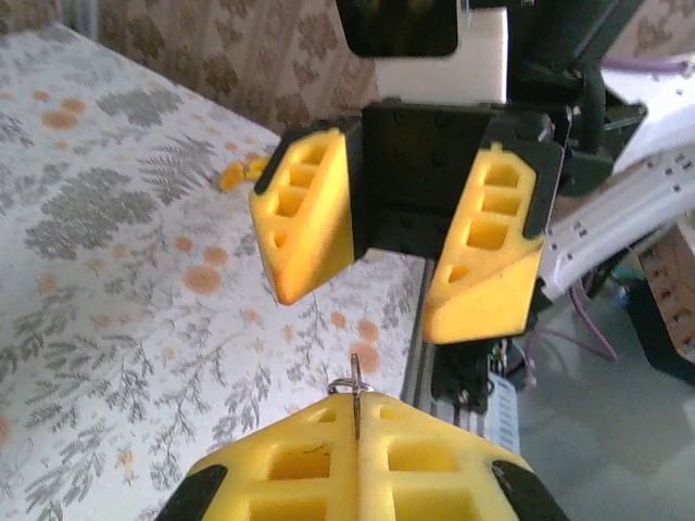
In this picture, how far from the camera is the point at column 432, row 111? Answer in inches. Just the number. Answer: 6.1
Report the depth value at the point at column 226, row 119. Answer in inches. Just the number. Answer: 27.4
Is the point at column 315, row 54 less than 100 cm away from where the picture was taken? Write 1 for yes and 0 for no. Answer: 1
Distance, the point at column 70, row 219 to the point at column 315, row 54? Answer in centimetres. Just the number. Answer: 44.3
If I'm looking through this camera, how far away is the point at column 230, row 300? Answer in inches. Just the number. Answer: 18.4
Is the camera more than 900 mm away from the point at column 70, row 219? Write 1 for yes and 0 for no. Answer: 0
